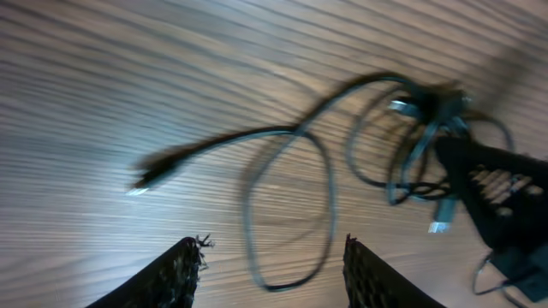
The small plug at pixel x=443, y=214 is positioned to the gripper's right.
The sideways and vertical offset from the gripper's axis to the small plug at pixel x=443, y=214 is 0.140 m right and 0.073 m down.
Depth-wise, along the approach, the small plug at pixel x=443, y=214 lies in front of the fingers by 0.113 m.
